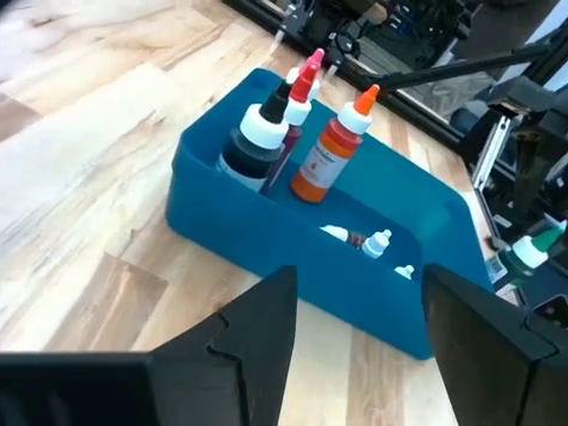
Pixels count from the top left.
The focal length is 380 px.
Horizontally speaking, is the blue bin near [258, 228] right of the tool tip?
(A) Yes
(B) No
(B) No
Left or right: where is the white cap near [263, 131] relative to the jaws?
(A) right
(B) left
(B) left
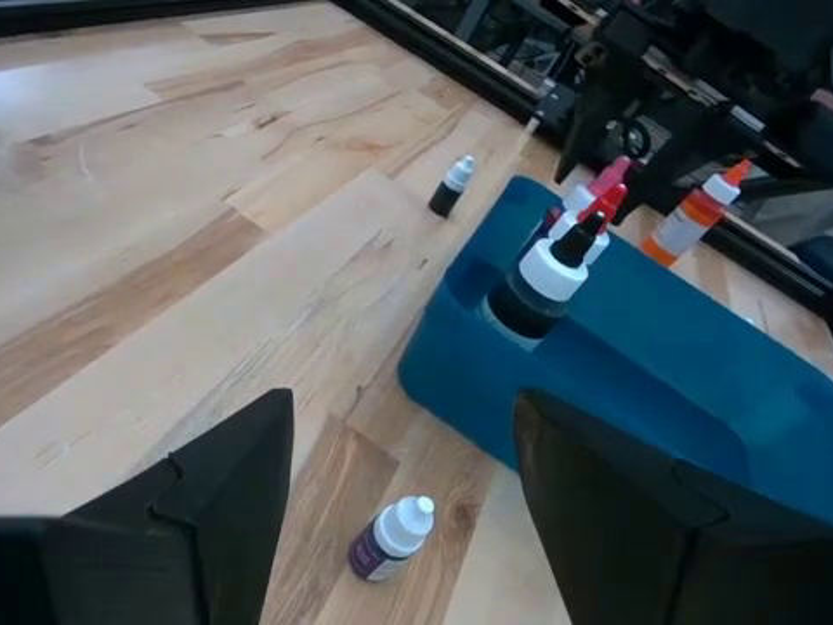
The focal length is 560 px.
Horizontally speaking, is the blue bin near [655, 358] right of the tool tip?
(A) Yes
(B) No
(A) Yes
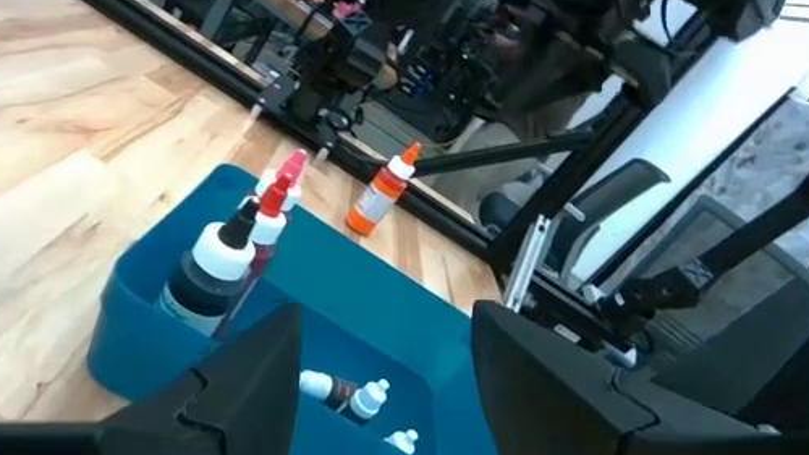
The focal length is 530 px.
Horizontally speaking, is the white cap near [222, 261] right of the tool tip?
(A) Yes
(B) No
(B) No
